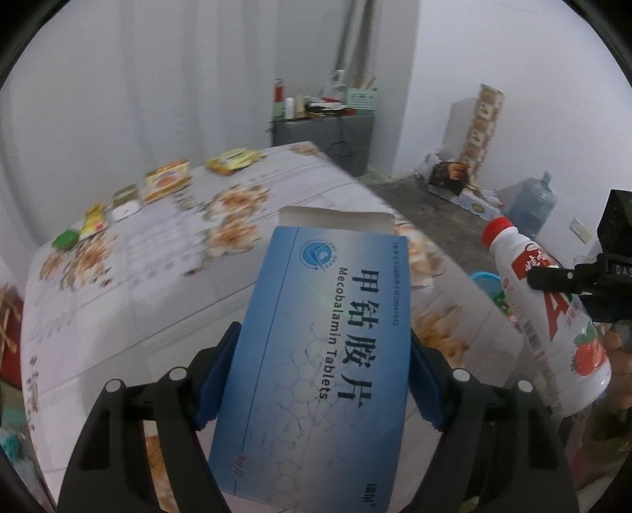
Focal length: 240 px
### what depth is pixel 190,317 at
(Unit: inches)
Roughly 8.6 in from the viewpoint.

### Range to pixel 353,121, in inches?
Approximately 42.1 in.

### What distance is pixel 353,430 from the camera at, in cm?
Estimated at 6.9 cm.

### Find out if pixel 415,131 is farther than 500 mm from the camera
yes

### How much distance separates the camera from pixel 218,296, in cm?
I'd say 23.8 cm.

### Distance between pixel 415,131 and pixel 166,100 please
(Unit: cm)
Somewhere around 134.7 cm.

